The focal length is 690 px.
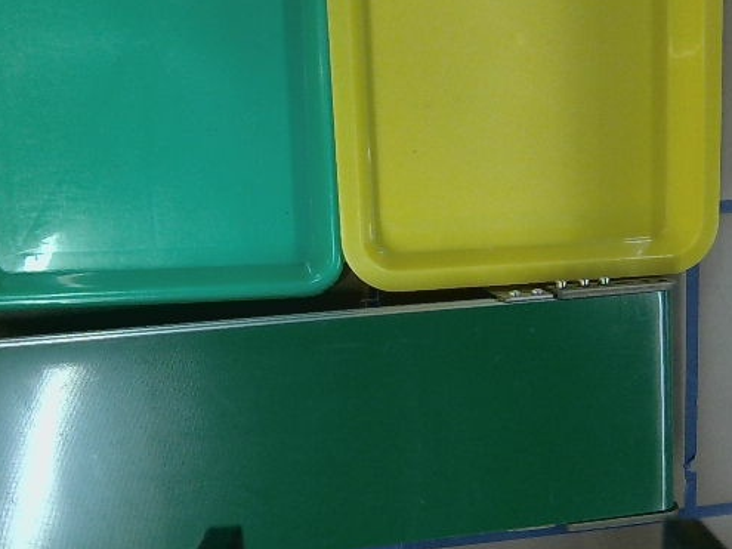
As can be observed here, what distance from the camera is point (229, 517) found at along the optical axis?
0.426 m

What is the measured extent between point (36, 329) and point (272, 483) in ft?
0.640

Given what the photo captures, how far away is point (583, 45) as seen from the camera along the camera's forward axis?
47.5cm

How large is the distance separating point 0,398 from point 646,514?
1.344 ft

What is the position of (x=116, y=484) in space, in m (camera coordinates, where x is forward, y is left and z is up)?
(0.420, 0.151, -0.127)

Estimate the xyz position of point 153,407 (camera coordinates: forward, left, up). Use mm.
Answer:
(416, 127, -80)

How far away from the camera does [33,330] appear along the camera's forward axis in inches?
18.68

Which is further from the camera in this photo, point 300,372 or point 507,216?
point 507,216

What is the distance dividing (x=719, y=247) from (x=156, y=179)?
0.406 meters

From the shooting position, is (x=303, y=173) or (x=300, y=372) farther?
(x=303, y=173)

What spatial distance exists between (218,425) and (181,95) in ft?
0.708

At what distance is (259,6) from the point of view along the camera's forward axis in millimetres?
459

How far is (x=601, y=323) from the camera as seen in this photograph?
42.7cm

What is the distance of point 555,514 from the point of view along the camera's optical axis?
0.438m

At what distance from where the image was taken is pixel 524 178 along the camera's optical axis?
48.3 centimetres

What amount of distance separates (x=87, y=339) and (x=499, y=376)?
0.248 metres

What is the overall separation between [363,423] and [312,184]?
0.163 metres

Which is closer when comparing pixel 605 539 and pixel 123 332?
pixel 123 332

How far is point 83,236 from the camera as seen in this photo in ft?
1.532

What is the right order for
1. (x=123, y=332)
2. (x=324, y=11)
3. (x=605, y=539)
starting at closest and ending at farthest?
(x=123, y=332), (x=324, y=11), (x=605, y=539)

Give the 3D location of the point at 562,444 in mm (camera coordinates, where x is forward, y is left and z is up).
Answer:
(433, -126, -109)

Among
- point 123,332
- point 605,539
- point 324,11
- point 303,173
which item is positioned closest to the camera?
point 123,332

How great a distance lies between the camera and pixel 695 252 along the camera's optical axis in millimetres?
466
